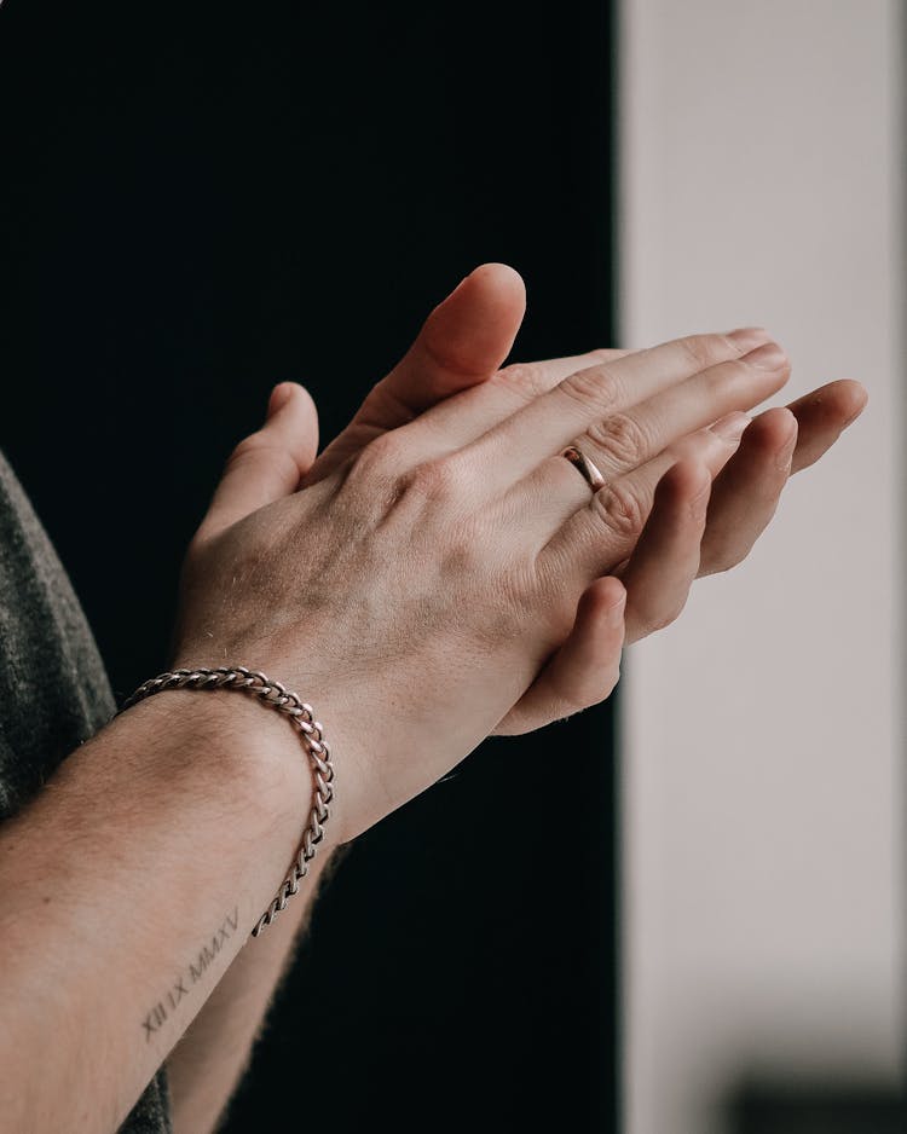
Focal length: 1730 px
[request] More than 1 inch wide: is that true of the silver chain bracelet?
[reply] yes
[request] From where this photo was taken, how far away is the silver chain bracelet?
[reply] Around 18.4 inches.
